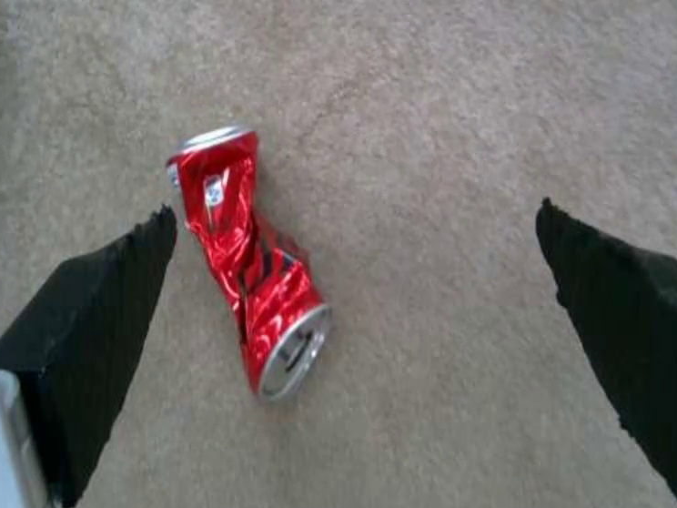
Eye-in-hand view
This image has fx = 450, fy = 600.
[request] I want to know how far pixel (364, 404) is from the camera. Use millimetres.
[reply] 269 mm
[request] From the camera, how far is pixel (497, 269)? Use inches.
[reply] 11.3 in
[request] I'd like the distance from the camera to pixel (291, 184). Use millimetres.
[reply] 292 mm
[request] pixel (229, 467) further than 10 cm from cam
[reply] yep
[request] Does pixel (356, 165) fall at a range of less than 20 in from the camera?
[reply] yep
